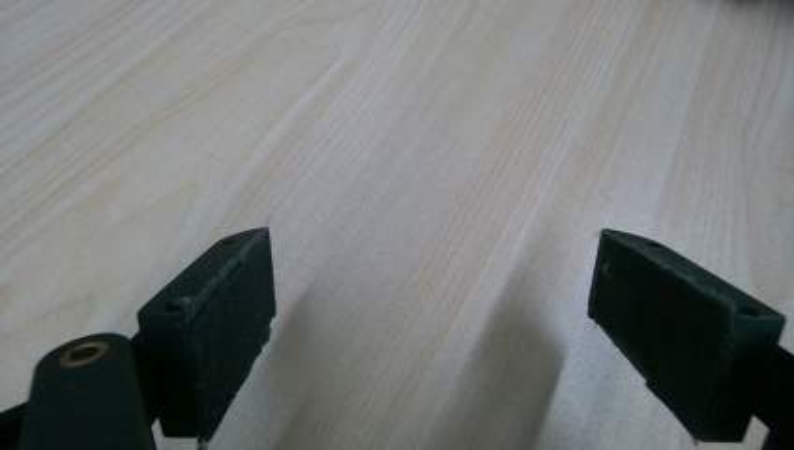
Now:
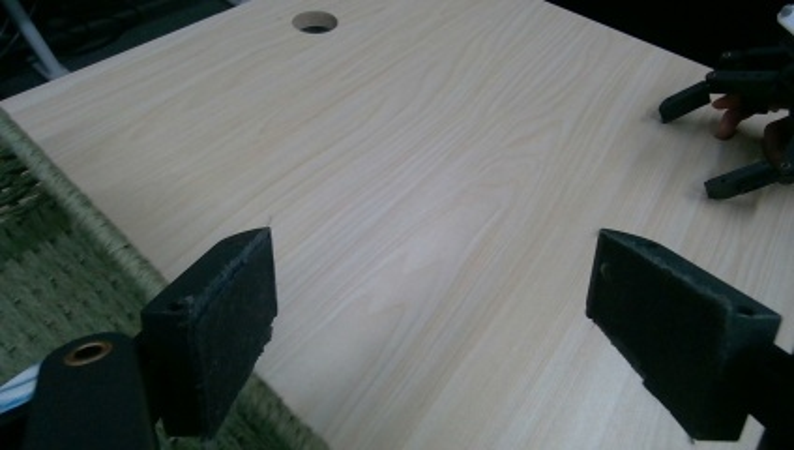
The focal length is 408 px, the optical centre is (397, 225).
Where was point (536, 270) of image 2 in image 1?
[405, 176]
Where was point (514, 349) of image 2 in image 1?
[345, 363]
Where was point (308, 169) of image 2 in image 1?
out of view
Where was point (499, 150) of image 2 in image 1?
out of view
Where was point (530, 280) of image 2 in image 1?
[392, 197]
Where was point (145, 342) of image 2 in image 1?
on the gripper
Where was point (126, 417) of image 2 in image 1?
on the gripper
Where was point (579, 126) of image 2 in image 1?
out of view
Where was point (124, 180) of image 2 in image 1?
out of view
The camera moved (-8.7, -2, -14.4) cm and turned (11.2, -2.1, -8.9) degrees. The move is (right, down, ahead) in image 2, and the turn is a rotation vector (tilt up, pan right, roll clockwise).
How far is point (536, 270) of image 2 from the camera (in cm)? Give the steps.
Same point in image 1: (405, 176)
Lens distortion: small
With the camera's turn undone = (405, 176) rotated by (-11.2, 2.1, 8.9) degrees = (421, 259)
Shift in x = 421 − 536 = -115 px
Pixels from centre = 421 − 397 = 24 px
Depth = (focal length × move right − pixels from centre × move ahead) ÷ shift = (408 × (-8.7) − 24 × (-14.4)) ÷ (-115) = (-3549.6 − (-345.6)) ÷ (-115) = -3204 ÷ (-115) = 27.9 cm
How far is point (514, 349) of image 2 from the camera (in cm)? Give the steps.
Same point in image 1: (345, 363)
Lens distortion: small
With the camera's turn undone = (345, 363) rotated by (-11.2, 2.1, 8.9) degrees = (327, 448)
Shift in x = 327 − 514 = -187 px
Pixels from centre = 327 − 397 = -70 px
Depth = (focal length × move right − pixels from centre × move ahead) ÷ shift = (408 × (-8.7) − (-70) × (-14.4)) ÷ (-187) = (-3549.6 − 1008) ÷ (-187) = -4557.6 ÷ (-187) = 24.4 cm
